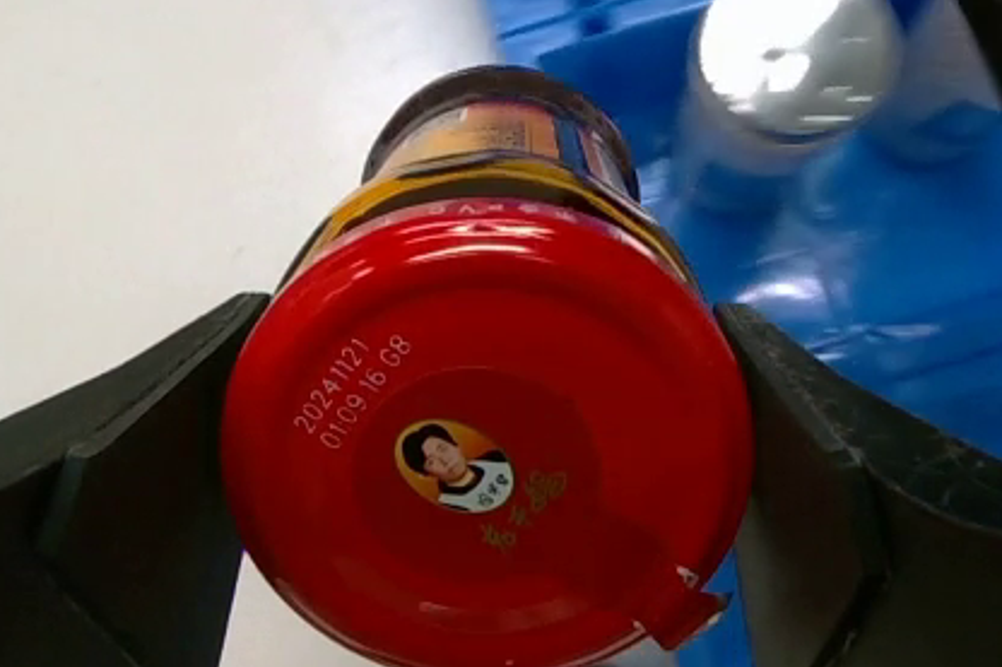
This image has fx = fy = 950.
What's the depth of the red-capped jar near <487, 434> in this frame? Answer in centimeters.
The red-capped jar near <487, 434> sits about 10.9 cm away.
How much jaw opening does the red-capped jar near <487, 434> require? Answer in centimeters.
Around 6.2 cm, I'd say.
